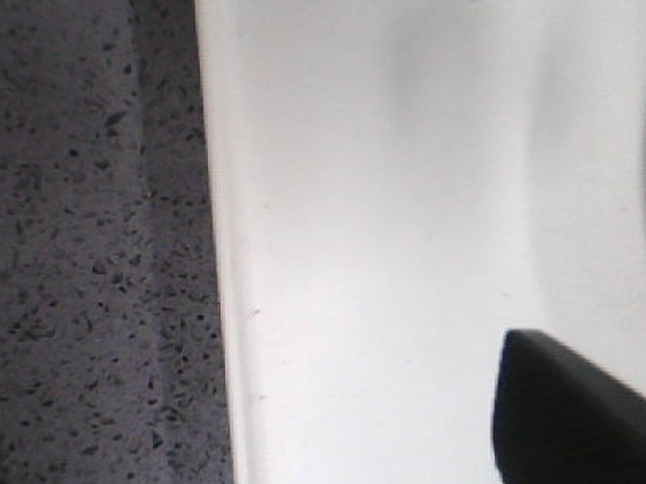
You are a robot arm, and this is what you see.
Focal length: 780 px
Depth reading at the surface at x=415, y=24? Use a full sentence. The surface at x=415, y=24 lies at roughly 19.0 cm from the camera.
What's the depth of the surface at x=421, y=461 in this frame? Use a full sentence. The camera is separated from the surface at x=421, y=461 by 19.9 cm.
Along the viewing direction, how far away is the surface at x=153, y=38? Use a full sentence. In camera coordinates, the surface at x=153, y=38 has a depth of 18.5 cm.
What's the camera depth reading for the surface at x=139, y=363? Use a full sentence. From the viewpoint of this photo, the surface at x=139, y=363 is 19.1 cm away.
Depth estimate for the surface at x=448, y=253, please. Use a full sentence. The surface at x=448, y=253 has a depth from the camera of 19.6 cm.
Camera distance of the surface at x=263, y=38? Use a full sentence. The camera's distance to the surface at x=263, y=38 comes out to 18.5 cm.
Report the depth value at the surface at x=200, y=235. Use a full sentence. From the viewpoint of this photo, the surface at x=200, y=235 is 19.1 cm away.
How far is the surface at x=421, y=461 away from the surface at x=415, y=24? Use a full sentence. The segment joining the surface at x=421, y=461 and the surface at x=415, y=24 has a length of 10.7 cm.
